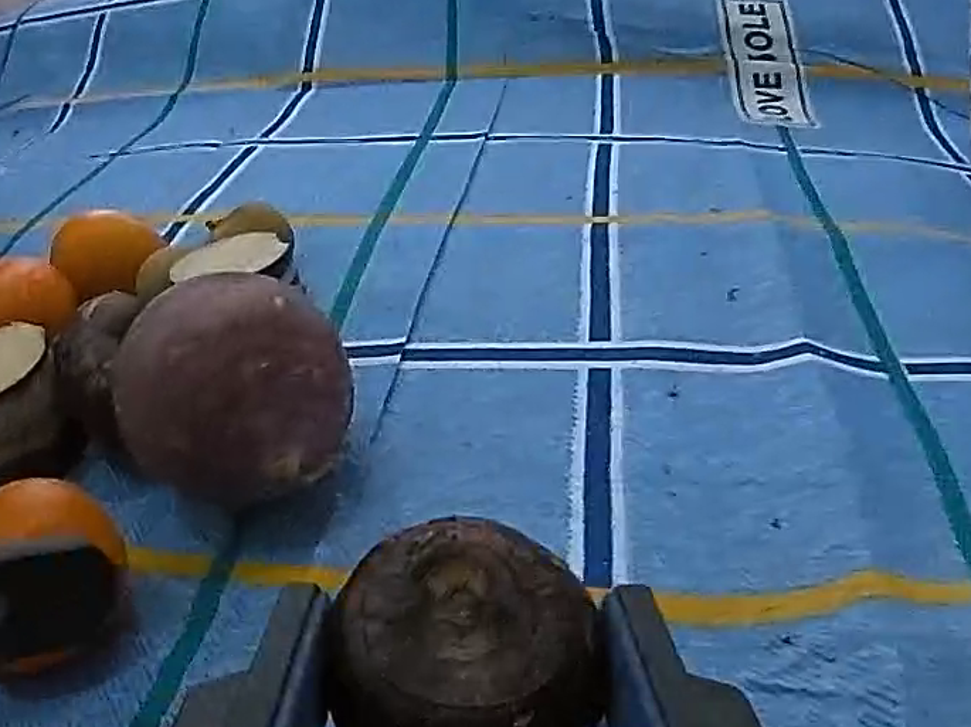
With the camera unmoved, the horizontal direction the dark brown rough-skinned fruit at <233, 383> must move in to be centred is right.
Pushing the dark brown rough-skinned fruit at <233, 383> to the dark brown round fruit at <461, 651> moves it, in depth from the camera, closer
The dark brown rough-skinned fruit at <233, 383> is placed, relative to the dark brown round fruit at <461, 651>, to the left in this shot.
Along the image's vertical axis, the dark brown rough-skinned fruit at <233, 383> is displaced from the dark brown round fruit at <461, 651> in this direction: up.
